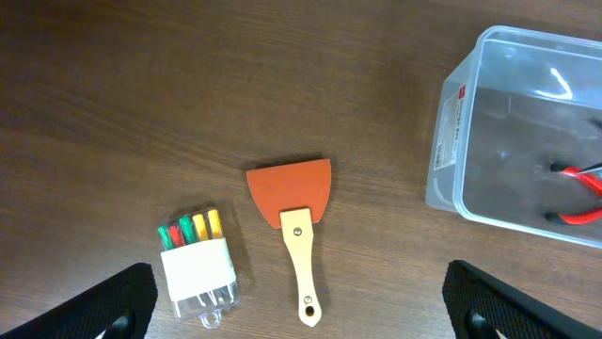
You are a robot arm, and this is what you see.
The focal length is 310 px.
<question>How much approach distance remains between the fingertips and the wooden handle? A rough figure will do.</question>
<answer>22 centimetres.</answer>
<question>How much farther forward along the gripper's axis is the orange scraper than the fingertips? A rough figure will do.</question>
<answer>24 centimetres.</answer>
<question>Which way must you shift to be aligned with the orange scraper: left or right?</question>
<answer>Left.</answer>
